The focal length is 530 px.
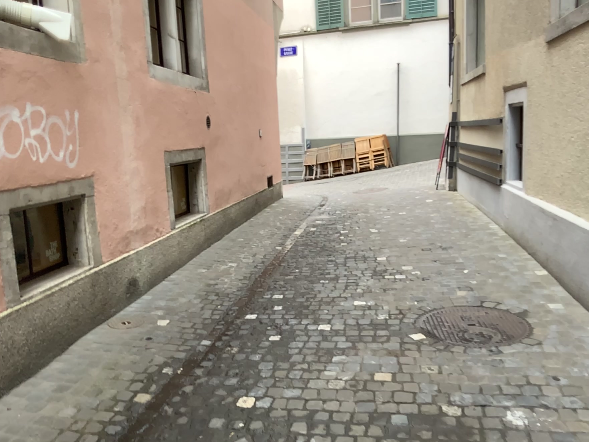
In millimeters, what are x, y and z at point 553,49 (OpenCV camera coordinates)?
(2145, -1427, 4422)

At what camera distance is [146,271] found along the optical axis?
4.74 metres

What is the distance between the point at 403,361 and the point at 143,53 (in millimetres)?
3573

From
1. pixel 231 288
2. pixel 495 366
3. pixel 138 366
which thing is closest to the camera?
pixel 495 366

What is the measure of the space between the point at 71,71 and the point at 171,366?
2.10 meters

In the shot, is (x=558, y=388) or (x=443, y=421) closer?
(x=443, y=421)

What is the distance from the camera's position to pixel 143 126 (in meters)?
4.80

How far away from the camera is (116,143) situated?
13.7ft

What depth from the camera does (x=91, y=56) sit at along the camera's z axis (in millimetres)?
3913

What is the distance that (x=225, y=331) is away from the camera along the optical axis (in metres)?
3.78

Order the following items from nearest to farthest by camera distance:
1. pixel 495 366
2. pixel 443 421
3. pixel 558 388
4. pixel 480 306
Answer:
pixel 443 421
pixel 558 388
pixel 495 366
pixel 480 306

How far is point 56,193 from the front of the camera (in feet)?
11.1

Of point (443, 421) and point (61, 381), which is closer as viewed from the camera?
point (443, 421)

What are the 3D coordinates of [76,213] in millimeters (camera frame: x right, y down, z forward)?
(-1587, -52, 3814)

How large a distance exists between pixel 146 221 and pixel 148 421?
2435mm

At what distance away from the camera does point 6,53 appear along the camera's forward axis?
2.99 meters

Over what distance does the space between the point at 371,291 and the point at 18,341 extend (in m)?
2.62

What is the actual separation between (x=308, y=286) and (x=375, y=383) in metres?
1.81

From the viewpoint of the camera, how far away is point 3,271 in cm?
291

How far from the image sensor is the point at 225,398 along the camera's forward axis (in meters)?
2.85

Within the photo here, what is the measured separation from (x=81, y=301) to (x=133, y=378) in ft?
2.86

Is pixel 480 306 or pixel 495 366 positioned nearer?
pixel 495 366

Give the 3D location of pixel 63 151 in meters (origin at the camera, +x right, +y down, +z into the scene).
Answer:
(-1.54, -0.46, 3.49)
